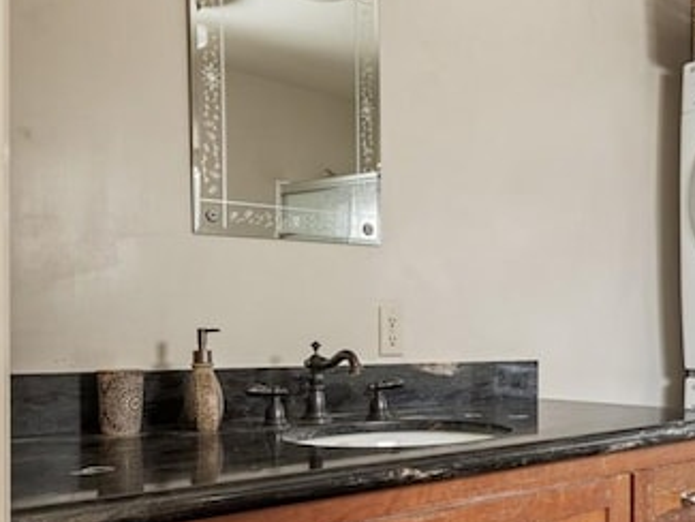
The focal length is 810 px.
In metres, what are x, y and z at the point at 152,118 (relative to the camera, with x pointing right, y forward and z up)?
(-0.35, 1.61, 0.26)

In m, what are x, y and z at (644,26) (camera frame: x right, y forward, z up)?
(0.96, 2.59, 0.76)

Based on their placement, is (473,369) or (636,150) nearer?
(473,369)

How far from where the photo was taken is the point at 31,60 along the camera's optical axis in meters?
1.48

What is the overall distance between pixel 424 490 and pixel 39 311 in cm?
76

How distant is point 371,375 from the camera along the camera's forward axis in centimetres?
182

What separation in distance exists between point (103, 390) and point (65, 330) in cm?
12

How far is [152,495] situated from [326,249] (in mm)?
1006

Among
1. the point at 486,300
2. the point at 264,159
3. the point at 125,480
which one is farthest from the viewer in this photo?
the point at 486,300

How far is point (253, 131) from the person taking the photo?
1727 mm

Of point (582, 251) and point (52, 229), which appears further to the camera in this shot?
point (582, 251)

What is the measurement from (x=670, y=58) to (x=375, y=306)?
152 cm

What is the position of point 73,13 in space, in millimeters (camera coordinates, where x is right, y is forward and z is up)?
(-464, 1536, 423)

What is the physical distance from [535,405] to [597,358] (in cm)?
51

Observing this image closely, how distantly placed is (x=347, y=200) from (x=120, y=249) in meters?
0.51

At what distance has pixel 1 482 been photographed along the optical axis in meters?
0.46

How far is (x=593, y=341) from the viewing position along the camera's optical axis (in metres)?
2.33

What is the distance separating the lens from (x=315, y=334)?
5.81 feet

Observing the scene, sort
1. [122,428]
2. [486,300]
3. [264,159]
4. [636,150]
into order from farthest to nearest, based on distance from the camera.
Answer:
[636,150]
[486,300]
[264,159]
[122,428]

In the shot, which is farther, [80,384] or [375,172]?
[375,172]

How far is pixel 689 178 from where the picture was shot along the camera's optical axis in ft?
7.81

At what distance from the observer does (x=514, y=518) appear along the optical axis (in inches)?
45.0

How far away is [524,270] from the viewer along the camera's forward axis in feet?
7.14
